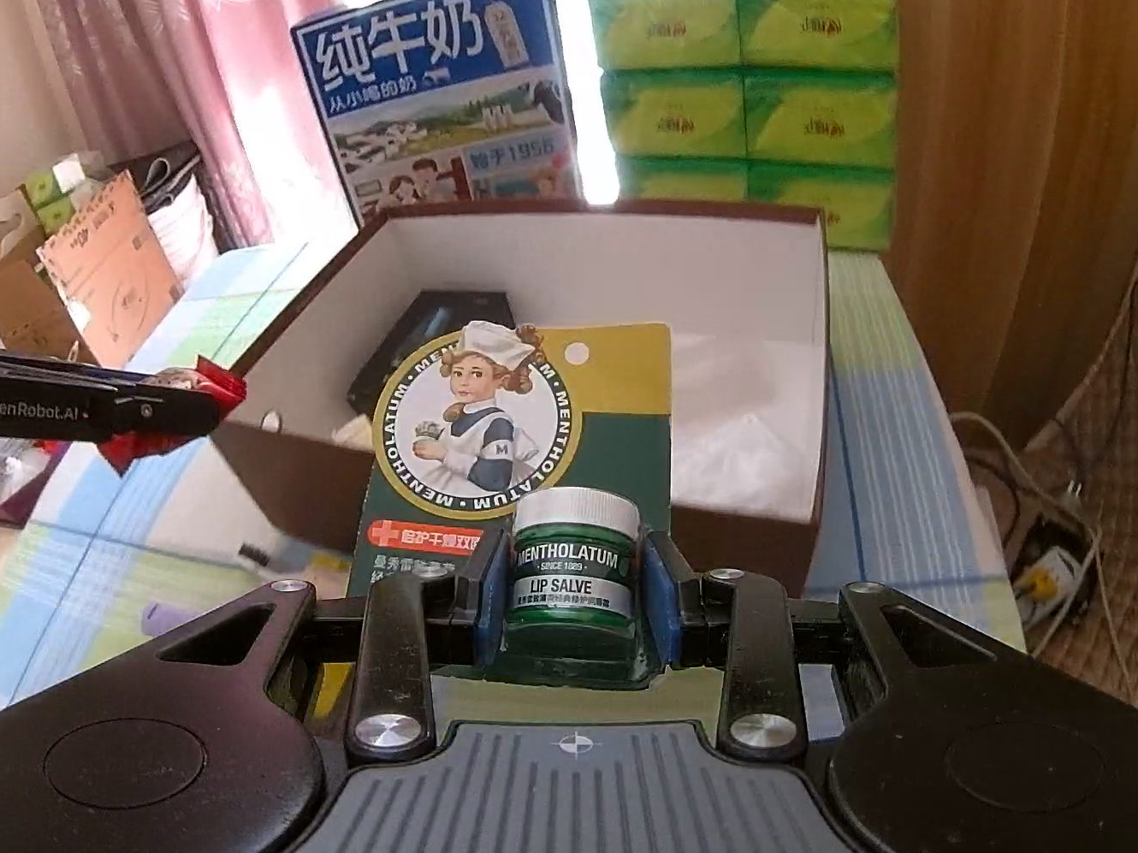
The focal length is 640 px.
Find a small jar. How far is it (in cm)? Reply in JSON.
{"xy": [574, 571], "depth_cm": 12.4}
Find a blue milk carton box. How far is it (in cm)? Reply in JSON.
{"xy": [441, 88], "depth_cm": 49.6}
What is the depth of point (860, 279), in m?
0.513
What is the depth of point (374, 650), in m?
0.072
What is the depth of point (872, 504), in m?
0.351
